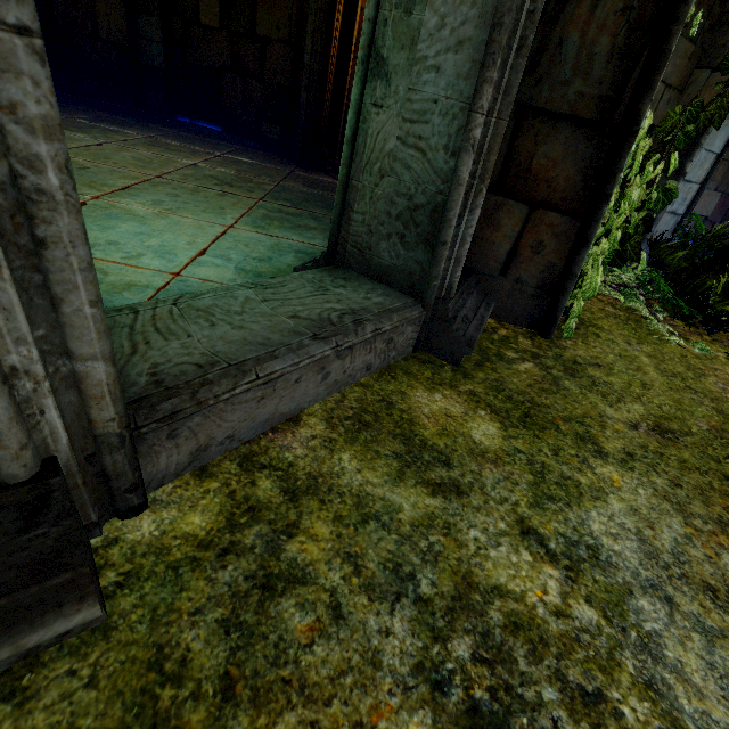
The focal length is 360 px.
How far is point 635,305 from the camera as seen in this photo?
10.4 feet

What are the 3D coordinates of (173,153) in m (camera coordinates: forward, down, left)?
(5.14, -2.98, 2.69)

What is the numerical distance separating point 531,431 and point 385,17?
209 cm

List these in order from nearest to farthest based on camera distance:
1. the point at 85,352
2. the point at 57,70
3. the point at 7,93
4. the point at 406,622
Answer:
the point at 7,93, the point at 85,352, the point at 406,622, the point at 57,70

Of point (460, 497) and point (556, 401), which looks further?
point (556, 401)

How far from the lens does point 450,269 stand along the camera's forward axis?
2115mm

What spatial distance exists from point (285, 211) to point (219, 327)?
2.96m

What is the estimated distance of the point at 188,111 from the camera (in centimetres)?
740

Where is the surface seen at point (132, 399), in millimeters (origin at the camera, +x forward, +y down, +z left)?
(1099, 105, 699)

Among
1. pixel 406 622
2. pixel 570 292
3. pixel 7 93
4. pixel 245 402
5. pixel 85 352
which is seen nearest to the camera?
pixel 7 93

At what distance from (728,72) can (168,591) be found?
3946 mm

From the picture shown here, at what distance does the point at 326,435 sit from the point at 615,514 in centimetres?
128

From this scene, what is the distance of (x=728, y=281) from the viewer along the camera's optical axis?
314cm

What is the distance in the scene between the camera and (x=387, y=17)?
166 cm

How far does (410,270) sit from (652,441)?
163 centimetres

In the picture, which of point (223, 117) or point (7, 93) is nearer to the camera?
point (7, 93)

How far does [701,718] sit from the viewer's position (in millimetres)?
999

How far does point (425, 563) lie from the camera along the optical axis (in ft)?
3.98

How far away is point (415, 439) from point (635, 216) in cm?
223

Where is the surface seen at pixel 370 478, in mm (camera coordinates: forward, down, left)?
(1444, 454, -25)

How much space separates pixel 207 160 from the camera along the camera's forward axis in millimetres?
5258

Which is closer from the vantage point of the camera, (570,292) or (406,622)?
(406,622)

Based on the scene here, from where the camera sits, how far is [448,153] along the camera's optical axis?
5.77 ft
